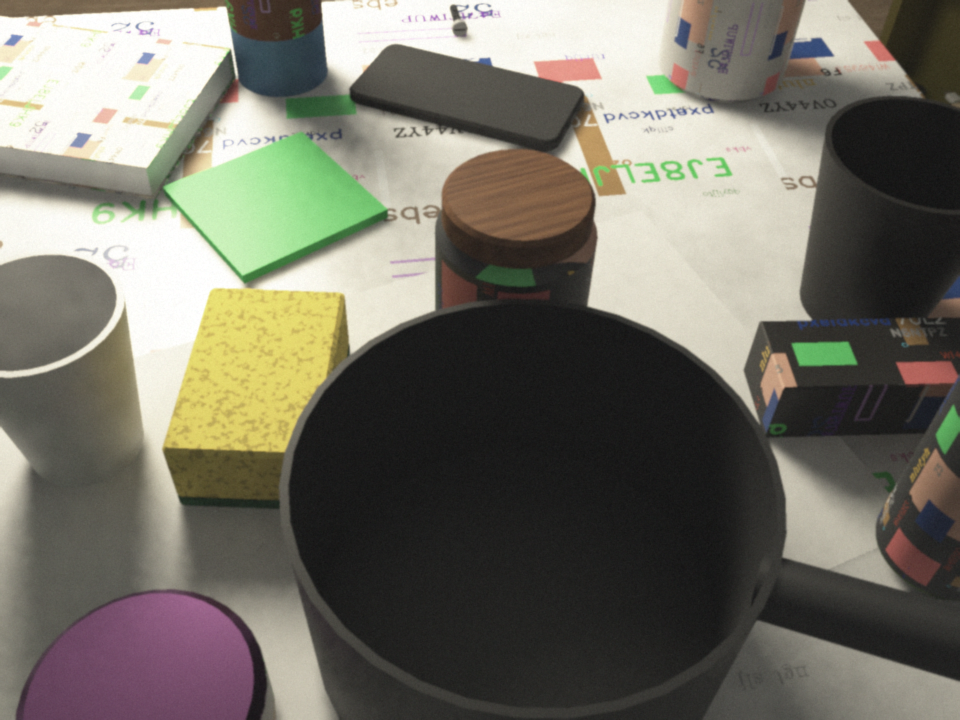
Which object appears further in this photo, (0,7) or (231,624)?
(0,7)

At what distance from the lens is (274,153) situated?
604 mm

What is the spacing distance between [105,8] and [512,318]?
2.060m

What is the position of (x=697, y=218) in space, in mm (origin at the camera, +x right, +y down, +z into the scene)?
(126, -82, 583)

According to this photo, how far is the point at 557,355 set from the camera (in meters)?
0.414

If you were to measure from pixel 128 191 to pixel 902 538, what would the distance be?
1.470 feet

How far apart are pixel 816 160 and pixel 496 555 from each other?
1.156ft

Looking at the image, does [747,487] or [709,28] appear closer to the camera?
[747,487]

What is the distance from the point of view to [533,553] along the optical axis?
1.392 feet

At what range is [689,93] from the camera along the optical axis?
2.192 feet

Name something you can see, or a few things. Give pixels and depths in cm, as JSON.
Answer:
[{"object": "bolt", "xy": [458, 22], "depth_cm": 70.3}, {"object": "tile", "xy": [274, 205], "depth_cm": 57.1}]

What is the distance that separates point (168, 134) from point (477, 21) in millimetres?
255

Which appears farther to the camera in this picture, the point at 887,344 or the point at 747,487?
the point at 887,344

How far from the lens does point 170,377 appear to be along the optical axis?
490 mm

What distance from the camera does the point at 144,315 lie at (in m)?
0.518

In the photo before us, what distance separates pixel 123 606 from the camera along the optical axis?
0.369 m

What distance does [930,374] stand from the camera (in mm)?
456

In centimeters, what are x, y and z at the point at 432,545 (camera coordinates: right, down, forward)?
(-2.0, 7.9, 42.6)
